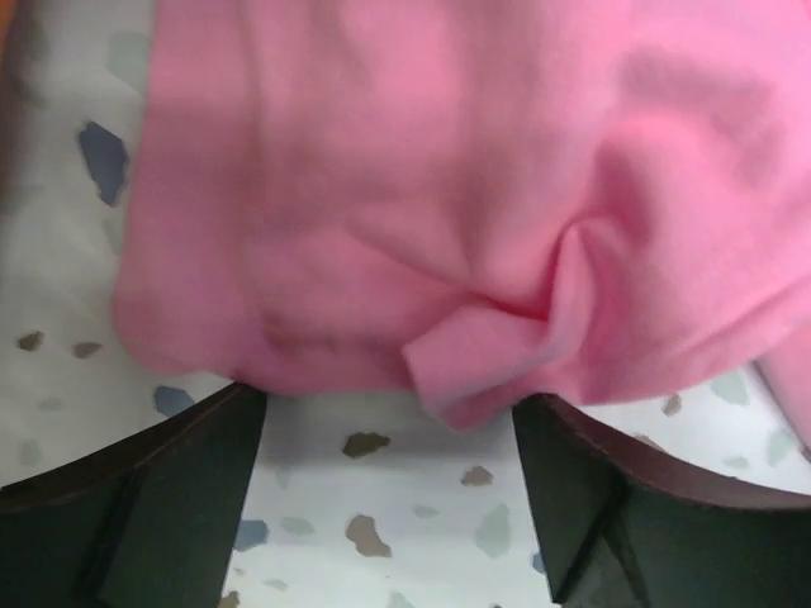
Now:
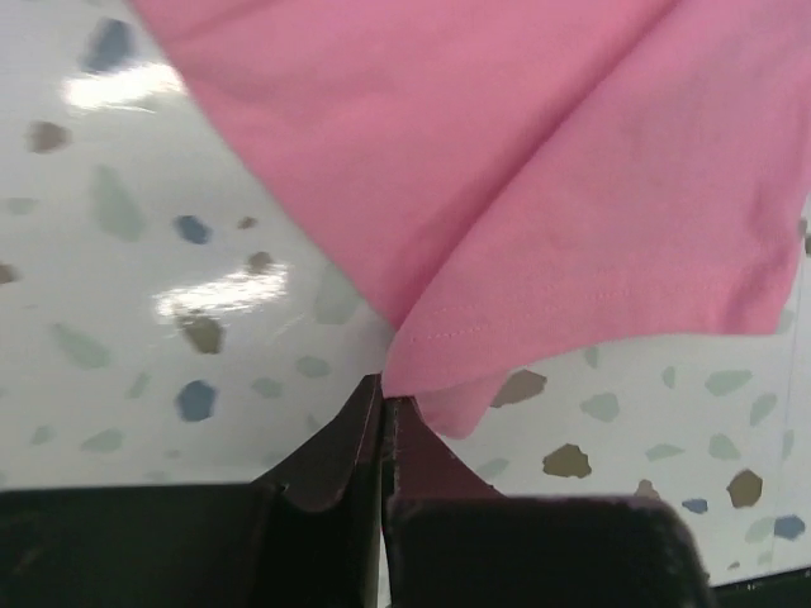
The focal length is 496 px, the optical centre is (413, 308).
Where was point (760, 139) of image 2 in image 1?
out of view
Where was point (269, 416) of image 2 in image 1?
out of view
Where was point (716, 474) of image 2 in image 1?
out of view
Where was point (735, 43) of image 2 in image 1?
out of view
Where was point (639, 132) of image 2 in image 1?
out of view
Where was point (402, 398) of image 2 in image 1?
on the gripper
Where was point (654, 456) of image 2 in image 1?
out of view
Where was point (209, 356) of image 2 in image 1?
out of view
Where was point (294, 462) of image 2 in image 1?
on the gripper
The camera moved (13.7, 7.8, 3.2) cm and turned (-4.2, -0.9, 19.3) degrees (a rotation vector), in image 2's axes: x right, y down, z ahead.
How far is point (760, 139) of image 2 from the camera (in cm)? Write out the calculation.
Same point in image 1: out of view, so can't triangulate
Estimated depth ≈ 14.8 cm
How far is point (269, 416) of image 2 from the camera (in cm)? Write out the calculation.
Same point in image 1: out of view, so can't triangulate
Estimated depth ≈ 16.5 cm
